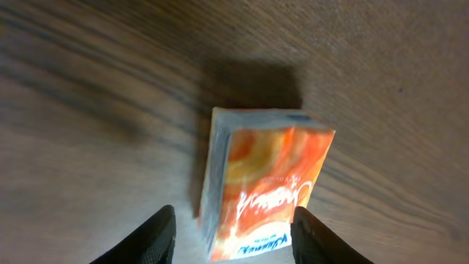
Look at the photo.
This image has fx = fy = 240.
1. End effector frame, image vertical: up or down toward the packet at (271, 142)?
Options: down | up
up
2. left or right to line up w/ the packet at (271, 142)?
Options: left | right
right
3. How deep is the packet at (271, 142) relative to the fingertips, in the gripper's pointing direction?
0.3 in
